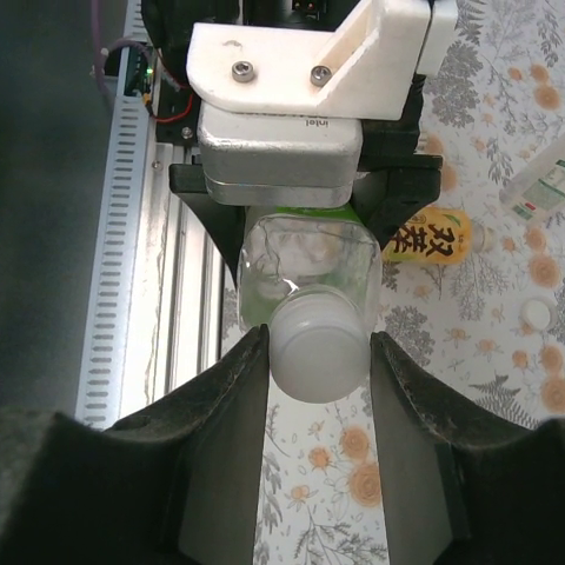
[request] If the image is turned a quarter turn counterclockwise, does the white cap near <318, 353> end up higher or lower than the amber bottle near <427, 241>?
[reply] Lower.
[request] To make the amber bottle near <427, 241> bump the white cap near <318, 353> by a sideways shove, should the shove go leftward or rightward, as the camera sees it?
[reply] Leftward.
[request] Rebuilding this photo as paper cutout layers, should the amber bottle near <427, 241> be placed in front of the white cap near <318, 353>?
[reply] No.
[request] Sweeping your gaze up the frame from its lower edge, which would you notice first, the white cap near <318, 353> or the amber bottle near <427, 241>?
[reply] The white cap.
